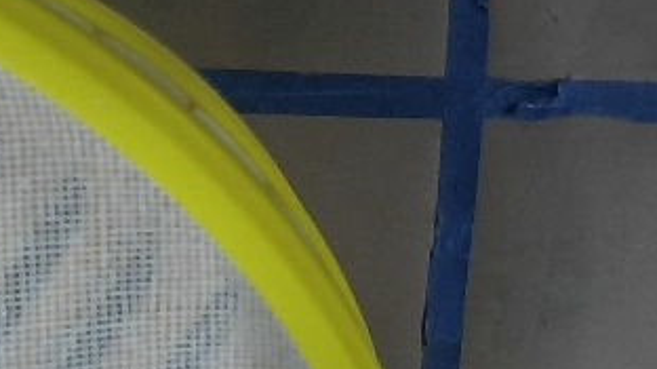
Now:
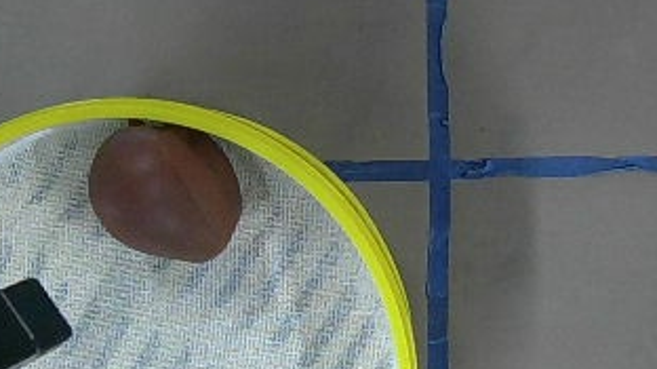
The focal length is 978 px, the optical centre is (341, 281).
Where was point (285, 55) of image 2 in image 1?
out of view
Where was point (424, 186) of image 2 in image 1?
[430, 129]
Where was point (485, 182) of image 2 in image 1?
[551, 126]
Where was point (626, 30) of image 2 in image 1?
out of view
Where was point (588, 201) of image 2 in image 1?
out of view
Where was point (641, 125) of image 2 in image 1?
out of view
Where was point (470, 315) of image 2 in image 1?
out of view
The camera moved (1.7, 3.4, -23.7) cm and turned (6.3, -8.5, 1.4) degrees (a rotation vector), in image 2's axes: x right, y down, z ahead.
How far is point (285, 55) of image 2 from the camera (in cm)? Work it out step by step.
Match in image 1: out of view, so can't triangulate
Estimated depth ~ 46.1 cm
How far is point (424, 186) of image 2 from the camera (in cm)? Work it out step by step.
Match in image 1: (430, 129)
Lens distortion: small
Corrected for the turn = (430, 129) rotated by (-6.3, 8.5, -1.4) degrees = (575, 232)
Parallax in x = 575 - 424 = 151 px
Pixels from centre = 575 - 341 = 234 px
Depth = (focal length * move right - pixels from centre * move ahead) / parallax = (978 * 1.7 - 234 * (-23.7)) / 151 = (1662.6 - (-5545.8)) / 151 = 7208.4 / 151 = 47.7 cm
